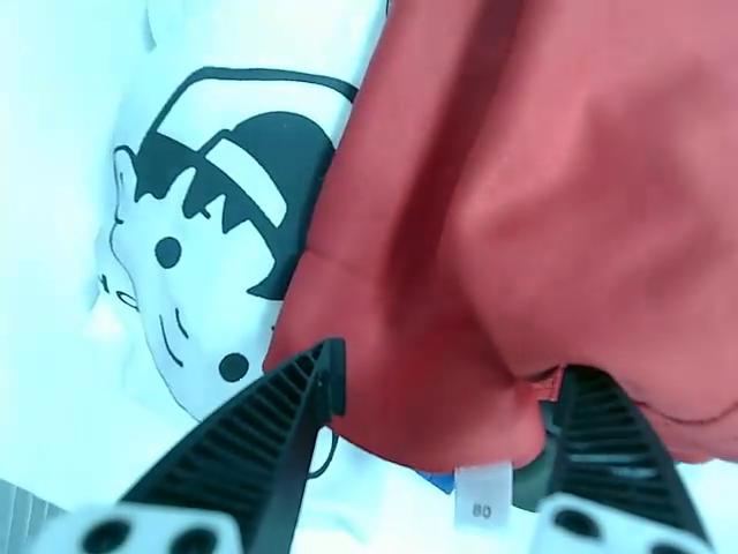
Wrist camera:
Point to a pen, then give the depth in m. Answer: No pen in this image.
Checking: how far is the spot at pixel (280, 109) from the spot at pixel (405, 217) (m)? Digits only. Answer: 0.065
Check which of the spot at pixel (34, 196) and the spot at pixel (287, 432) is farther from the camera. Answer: spot at pixel (34, 196)
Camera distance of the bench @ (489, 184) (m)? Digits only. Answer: Not in view.
